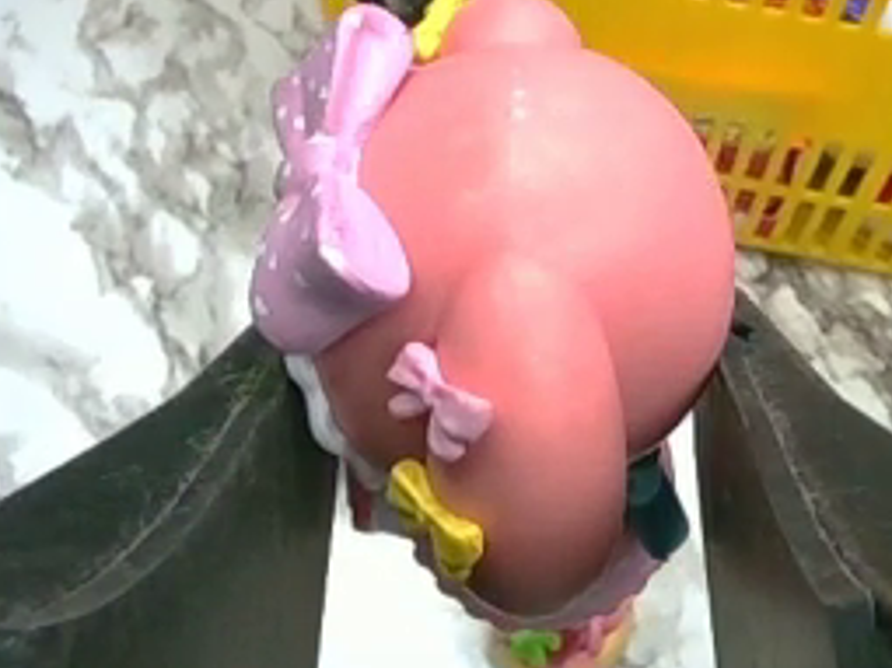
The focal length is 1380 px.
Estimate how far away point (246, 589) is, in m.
0.095
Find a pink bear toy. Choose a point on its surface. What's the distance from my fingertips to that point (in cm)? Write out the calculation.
Where the fingertips would meet: at (519, 322), depth ≈ 14.9 cm
Pink bear toy: at (491, 292), depth ≈ 10.2 cm
Ahead = object depth - fingertip depth = 10.2 - 14.9 = -4.7 cm
Right of the fingertips ≈ 0.0 cm
Down from the fingertips ≈ -0.8 cm
Distance = √(ahead² + right² + down²) = √((-4.7)² + 0.0² + (-0.8)²) = 4.8 cm
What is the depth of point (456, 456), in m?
0.101
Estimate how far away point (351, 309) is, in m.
0.104
